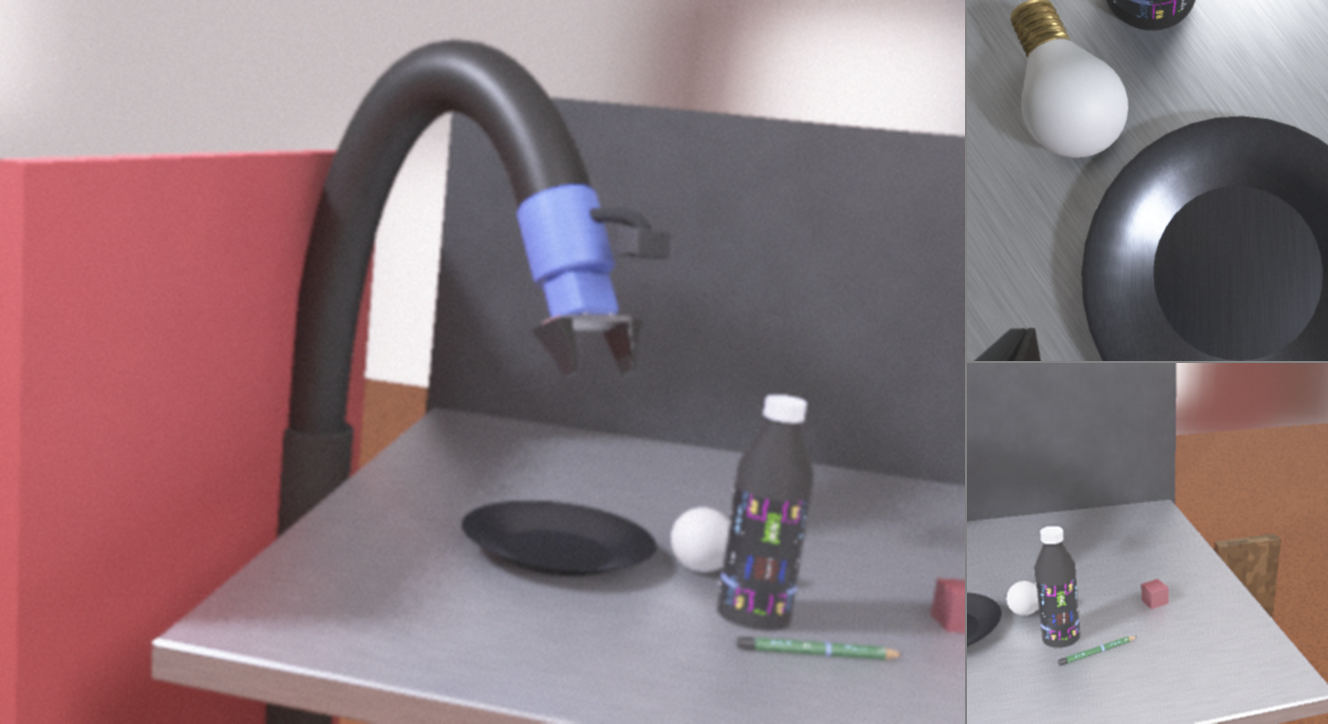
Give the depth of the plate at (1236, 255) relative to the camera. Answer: Approximately 260 mm.
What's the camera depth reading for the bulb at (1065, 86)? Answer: Approximately 221 mm.
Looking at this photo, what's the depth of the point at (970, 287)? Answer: Approximately 260 mm.
